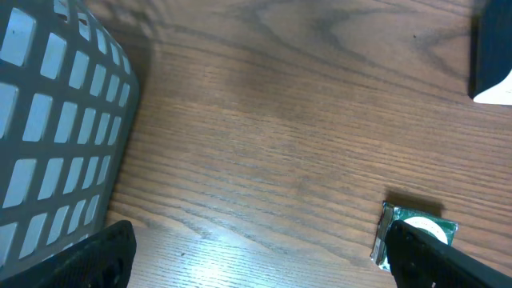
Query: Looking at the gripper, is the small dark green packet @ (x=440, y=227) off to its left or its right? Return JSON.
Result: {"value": "right"}
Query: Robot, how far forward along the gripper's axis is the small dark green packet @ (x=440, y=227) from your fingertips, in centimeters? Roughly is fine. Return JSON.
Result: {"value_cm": 12}
